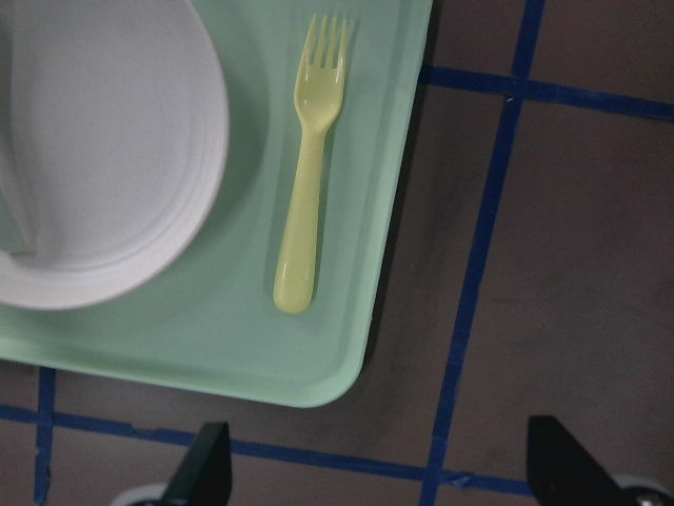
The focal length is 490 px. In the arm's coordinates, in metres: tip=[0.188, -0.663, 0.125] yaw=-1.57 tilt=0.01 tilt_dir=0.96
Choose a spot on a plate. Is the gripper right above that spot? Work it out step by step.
Plate: pixel (106, 158)
Where the gripper would land: (364, 337)
Error right in the image ≈ -0.139 m
Error up in the image ≈ 0.103 m
Image right, in the arm's axes = (cos(yaw), sin(yaw)) = (cos(-1.57), sin(-1.57)) = (0.001, -1.000)
Image up, in the arm's axes = (-sin(yaw), cos(yaw)) = (1.000, 0.001)
Move = error right · image right + error up · image up = -0.139 · (0.001, -1.000) + 0.103 · (1.000, 0.001) = (0.103, 0.139) m
New position = tip + move = (0.188, -0.663) + (0.103, 0.139) = (0.291, -0.524) m
Length of the move = √(0.103² + 0.139²) = 0.173 m
Lined up (within 0.02 m)? 0.173 ≥ 0.02, so no
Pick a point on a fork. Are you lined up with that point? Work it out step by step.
Fork: pixel (308, 179)
Where the gripper would land: (364, 337)
Error right in the image ≈ -0.030 m
Error up in the image ≈ 0.089 m
Image right, in the arm's axes = (cos(yaw), sin(yaw)) = (cos(-1.57), sin(-1.57)) = (0.001, -1.000)
Image up, in the arm's axes = (-sin(yaw), cos(yaw)) = (1.000, 0.001)
Move = error right · image right + error up · image up = -0.030 · (0.001, -1.000) + 0.089 · (1.000, 0.001) = (0.089, 0.030) m
New position = tip + move = (0.188, -0.663) + (0.089, 0.030) = (0.277, -0.633) m
Length of the move = √(0.089² + 0.030²) = 0.094 m
Lined up (within 0.02 m)? 0.094 ≥ 0.02, so no
